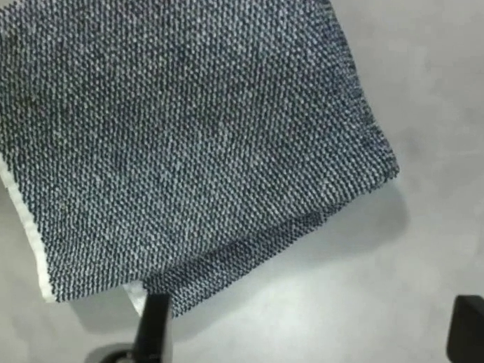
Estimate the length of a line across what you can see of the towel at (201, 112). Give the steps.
Real span ≈ 21.3 cm
Endpoints: (10, 196), (348, 48)
Apparent span = √((348 - 10)² + (196 - 48)²) = 369 px
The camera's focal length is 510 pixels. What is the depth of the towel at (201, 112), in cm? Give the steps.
Distance = focal length · real span / apparent span = 510 · 21.3 / 369 = 29.4 cm
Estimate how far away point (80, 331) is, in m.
0.354
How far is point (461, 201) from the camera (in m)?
0.345
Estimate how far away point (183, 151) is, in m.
0.297
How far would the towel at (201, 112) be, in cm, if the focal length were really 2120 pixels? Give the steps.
Distance = focal length · real span / apparent span = 2120 · 21.3 / 369 = 122.4 cm
